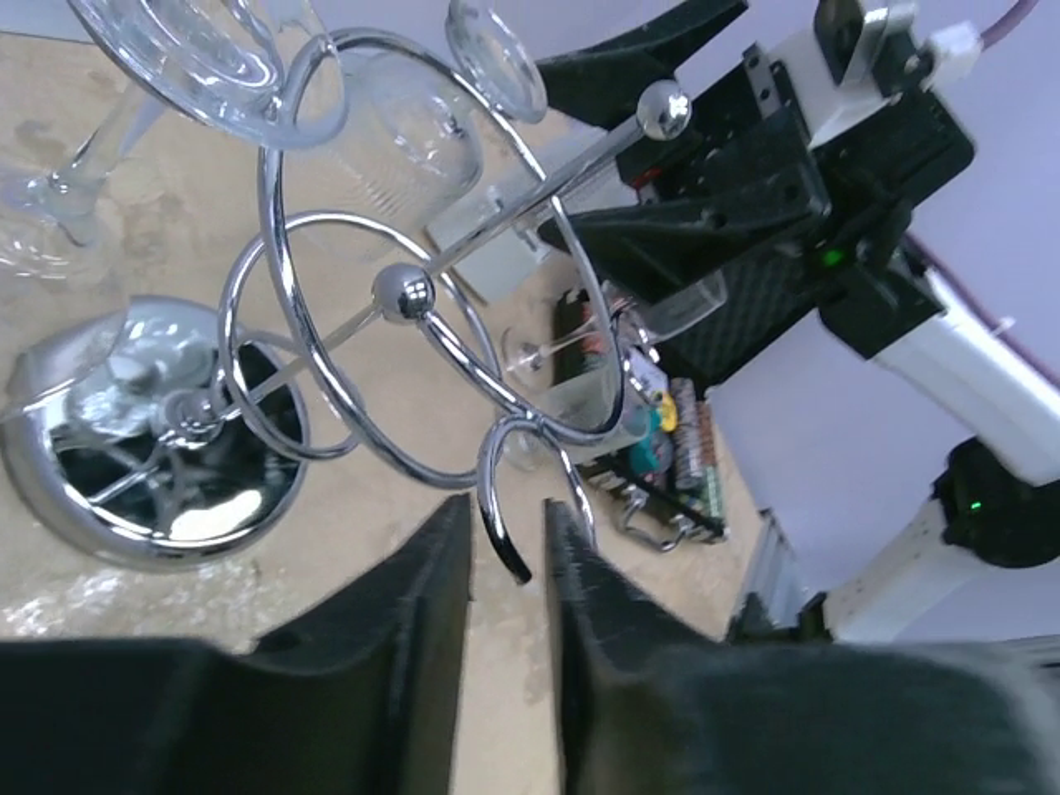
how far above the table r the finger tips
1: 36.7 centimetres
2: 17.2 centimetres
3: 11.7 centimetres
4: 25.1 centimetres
4: 25.1 centimetres
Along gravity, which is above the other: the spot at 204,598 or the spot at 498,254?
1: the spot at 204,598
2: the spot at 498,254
2: the spot at 498,254
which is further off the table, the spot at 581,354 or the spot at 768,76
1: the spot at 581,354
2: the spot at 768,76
2: the spot at 768,76
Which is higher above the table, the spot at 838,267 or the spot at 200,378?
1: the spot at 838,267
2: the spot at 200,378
1: the spot at 838,267
